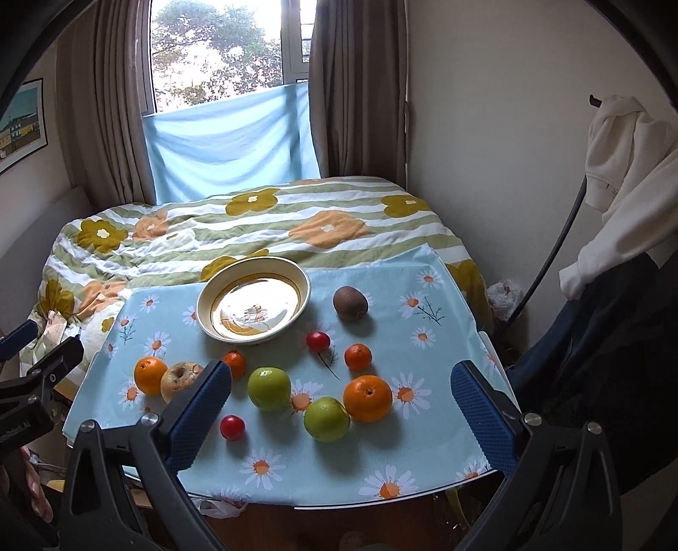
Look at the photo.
In a copy of this image mirrored left-to-right, is the kiwi to the right or left of the pale apple?
Answer: Left
Camera's view: is leftward or rightward the way to push the kiwi so it ends up touching the pale apple?
Answer: Leftward
If a radar at the camera scanned the scene, which of the pale apple or the kiwi would give the longer echo delay?
Answer: The kiwi
If the kiwi and the pale apple were lined up directly in front of the lens without changing how far each is from it, which would stay fully visible, the pale apple or the kiwi?
Answer: The pale apple
